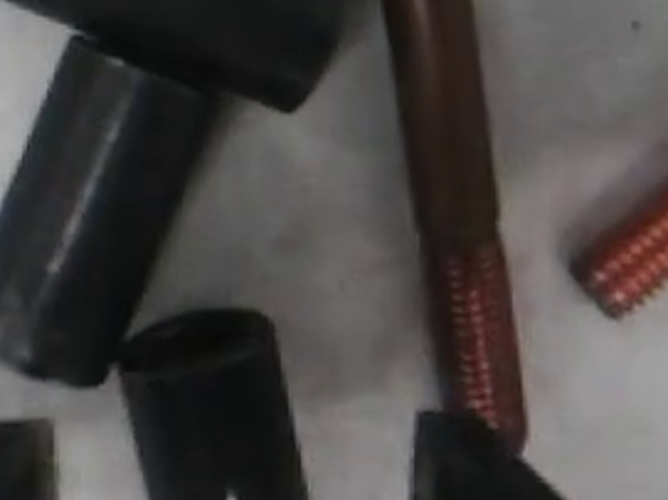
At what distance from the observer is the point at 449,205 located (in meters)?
0.123

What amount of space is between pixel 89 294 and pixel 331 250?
29 millimetres

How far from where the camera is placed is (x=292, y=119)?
0.126 meters

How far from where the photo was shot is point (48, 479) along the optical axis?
109 mm

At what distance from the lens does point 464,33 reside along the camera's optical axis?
11.9cm

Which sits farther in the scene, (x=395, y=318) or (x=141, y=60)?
(x=395, y=318)

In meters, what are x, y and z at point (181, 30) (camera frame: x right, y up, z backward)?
(-0.014, 0.020, -0.109)

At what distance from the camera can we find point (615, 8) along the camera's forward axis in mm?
130

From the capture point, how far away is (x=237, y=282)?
0.422 ft

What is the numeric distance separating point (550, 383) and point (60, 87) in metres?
0.065

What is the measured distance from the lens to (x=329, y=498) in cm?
13.8

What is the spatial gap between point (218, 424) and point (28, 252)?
0.026m

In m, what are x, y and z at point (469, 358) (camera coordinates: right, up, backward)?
(0.014, -0.011, -0.129)

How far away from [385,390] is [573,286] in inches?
0.93

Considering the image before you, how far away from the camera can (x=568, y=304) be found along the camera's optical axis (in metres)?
0.138

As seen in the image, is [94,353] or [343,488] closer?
[94,353]

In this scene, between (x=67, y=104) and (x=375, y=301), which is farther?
(x=375, y=301)

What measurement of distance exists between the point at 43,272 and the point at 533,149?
0.177 ft

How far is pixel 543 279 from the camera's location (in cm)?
13.7

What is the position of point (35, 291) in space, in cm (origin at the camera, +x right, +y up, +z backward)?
(-2.8, -0.4, -11.2)
